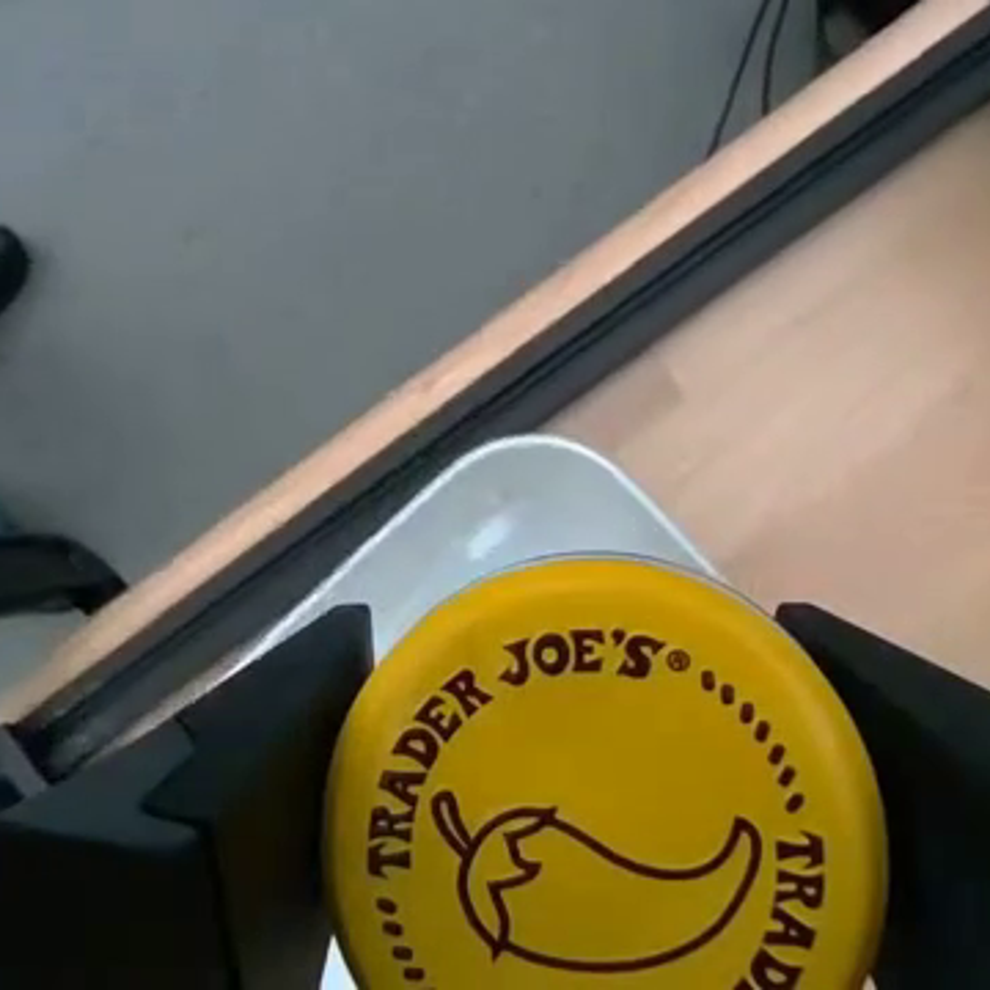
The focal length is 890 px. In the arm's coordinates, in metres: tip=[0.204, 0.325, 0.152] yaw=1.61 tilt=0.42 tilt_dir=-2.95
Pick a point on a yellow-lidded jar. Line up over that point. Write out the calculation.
Yellow-lidded jar: at (606, 820)
Spot straight below the gripper: (570, 659)
Error right in the picture ≈ 0.002 m
Error up in the picture ≈ -0.010 m
Picture right, in the arm's axes = (cos(yaw), sin(yaw)) = (cos(1.61), sin(1.61)) = (-0.039, 0.999)
Picture up, in the arm's axes = (-sin(yaw), cos(yaw)) = (-0.999, -0.039)
Move = error right * picture right + error up * picture up = 0.002 * (-0.039, 0.999) + (-0.010) * (-0.999, -0.039) = (0.010, 0.002) m
New position = tip + move = (0.204, 0.325) + (0.010, 0.002) = (0.214, 0.327) m
Length of the move = sqrt(0.010^2 + 0.002^2) = 0.010 m
Lined up before moving (within 0.02 m)? 0.010 < 0.02, so yes
